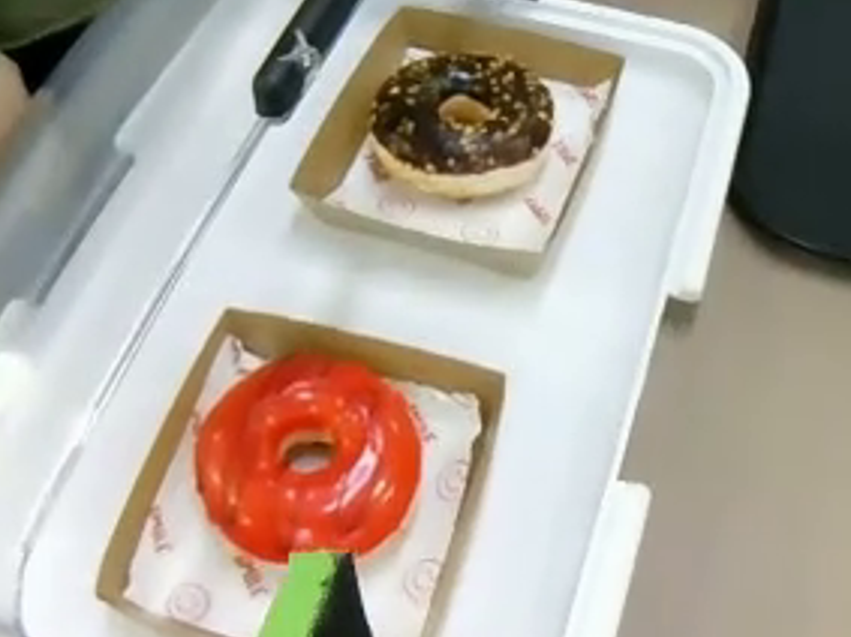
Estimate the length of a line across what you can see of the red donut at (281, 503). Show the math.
Actual size ≈ 9.0 cm
Edge pixels: (196, 458), (419, 458)
Size in pixels = 419 − 196 = 223 px
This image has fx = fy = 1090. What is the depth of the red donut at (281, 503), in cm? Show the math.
Depth = focal length × actual size / size in pixels = 1090 × 9.0 / 223 = 44.0 cm
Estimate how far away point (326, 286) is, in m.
0.502
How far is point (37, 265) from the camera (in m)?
0.294
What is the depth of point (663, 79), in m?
0.599
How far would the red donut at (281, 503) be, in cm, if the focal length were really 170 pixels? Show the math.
Depth = focal length × actual size / size in pixels = 170 × 9.0 / 223 = 6.9 cm
